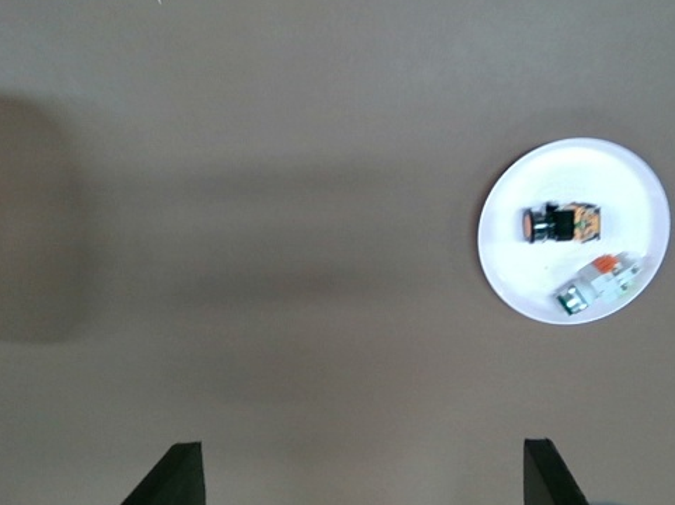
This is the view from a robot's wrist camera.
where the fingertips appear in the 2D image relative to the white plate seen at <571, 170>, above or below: below
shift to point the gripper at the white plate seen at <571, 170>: 18.0cm right, then 9.7cm up
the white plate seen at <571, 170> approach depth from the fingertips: 36.8cm
